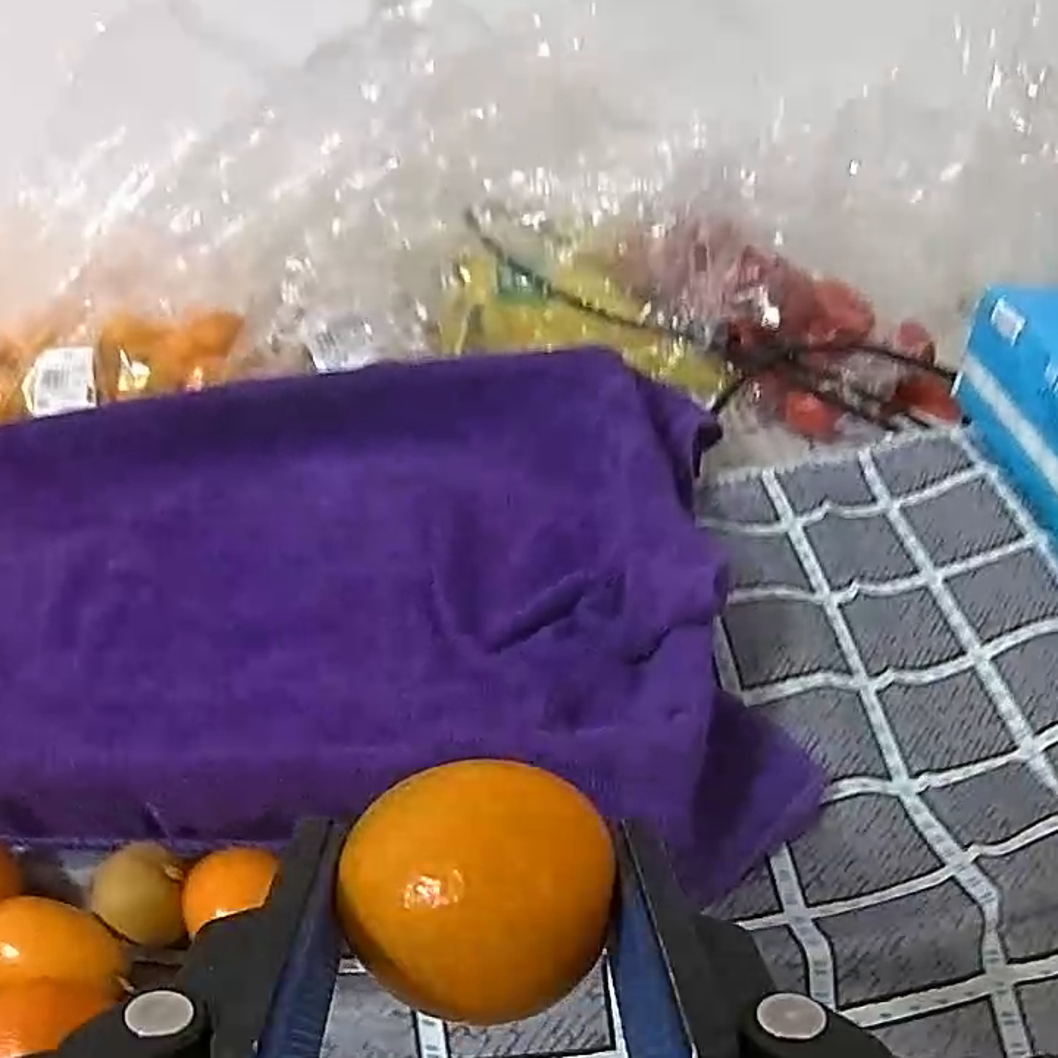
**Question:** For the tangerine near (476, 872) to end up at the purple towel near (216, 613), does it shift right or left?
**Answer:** Left.

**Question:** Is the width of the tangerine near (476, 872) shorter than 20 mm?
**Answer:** No.

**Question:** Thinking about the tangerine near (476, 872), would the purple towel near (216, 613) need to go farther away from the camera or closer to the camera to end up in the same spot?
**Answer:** Closer.

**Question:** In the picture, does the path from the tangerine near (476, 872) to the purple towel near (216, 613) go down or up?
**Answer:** Up.

